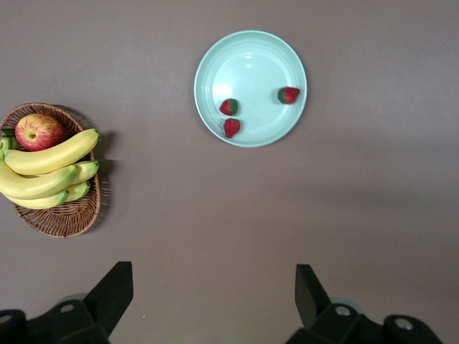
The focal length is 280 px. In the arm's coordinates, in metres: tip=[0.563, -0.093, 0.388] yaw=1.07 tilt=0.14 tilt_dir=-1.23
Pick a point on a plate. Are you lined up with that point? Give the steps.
Plate: at (246, 67)
Spot straight below the gripper: (244, 168)
Error right in the picture ≈ 0.005 m
Error up in the picture ≈ 0.187 m
Picture right, in the arm's axes = (cos(yaw), sin(yaw)) = (cos(1.07), sin(1.07)) = (0.480, 0.877)
Picture up, in the arm's axes = (-sin(yaw), cos(yaw)) = (-0.877, 0.480)
Move = error right · picture right + error up · picture up = 0.005 · (0.480, 0.877) + 0.187 · (-0.877, 0.480) = (-0.162, 0.094) m
Goal = tip + move = (0.563, -0.093) + (-0.162, 0.094) = (0.401, 0.001) m
Length of the move = √((-0.162)² + 0.094²) = 0.187 m
Lined up (within 0.02 m)? 0.187 ≥ 0.02, so no
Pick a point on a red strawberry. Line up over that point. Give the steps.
Red strawberry: at (287, 94)
Spot straight below the gripper: (244, 168)
Error right in the picture ≈ 0.077 m
Error up in the picture ≈ 0.137 m
Picture right, in the arm's axes = (cos(yaw), sin(yaw)) = (cos(1.07), sin(1.07)) = (0.480, 0.877)
Picture up, in the arm's axes = (-sin(yaw), cos(yaw)) = (-0.877, 0.480)
Move = error right · picture right + error up · picture up = 0.077 · (0.480, 0.877) + 0.137 · (-0.877, 0.480) = (-0.083, 0.133) m
Goal = tip + move = (0.563, -0.093) + (-0.083, 0.133) = (0.480, 0.040) m
Length of the move = √((-0.083)² + 0.133²) = 0.157 m
Lined up to begin with (within 0.02 m)? 0.157 ≥ 0.02, so no
